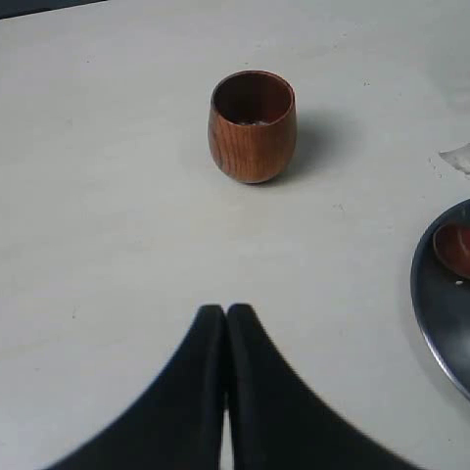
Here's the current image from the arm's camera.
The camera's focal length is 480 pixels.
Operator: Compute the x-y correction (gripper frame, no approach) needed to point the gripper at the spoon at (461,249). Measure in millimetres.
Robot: right by 180 / down by 81
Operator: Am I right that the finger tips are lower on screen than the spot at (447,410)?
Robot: no
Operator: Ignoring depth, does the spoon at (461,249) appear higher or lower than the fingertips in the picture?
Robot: higher
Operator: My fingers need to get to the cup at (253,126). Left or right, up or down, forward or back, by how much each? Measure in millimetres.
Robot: right by 23 / up by 6 / forward by 257
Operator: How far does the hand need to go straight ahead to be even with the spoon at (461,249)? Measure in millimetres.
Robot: 231
